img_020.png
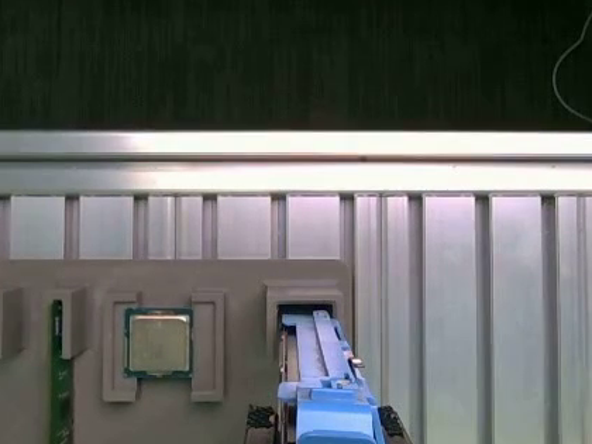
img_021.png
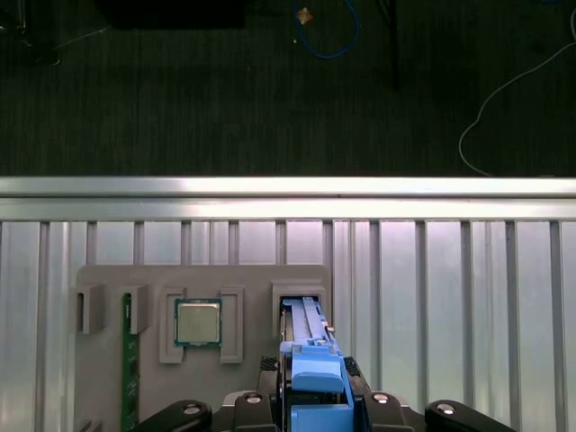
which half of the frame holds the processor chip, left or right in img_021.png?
Left.

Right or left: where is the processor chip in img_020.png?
Left.

